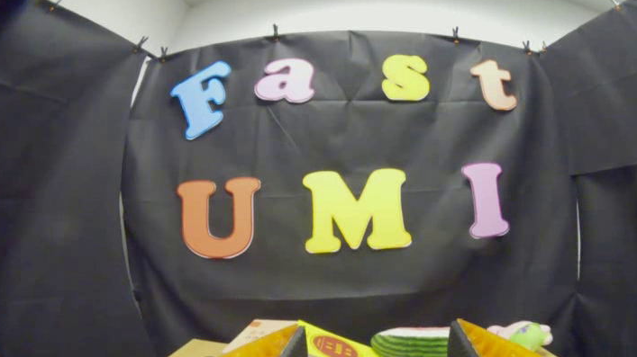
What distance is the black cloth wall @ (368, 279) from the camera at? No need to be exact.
I'd estimate 86 cm.

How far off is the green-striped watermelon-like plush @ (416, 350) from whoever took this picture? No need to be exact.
52 cm.

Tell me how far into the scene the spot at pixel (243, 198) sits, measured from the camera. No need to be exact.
The spot at pixel (243, 198) sits about 103 cm away.

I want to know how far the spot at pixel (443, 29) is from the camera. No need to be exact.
That's 106 cm.

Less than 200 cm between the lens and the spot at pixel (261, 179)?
yes

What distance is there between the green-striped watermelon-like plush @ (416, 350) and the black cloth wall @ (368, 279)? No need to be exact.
35 cm

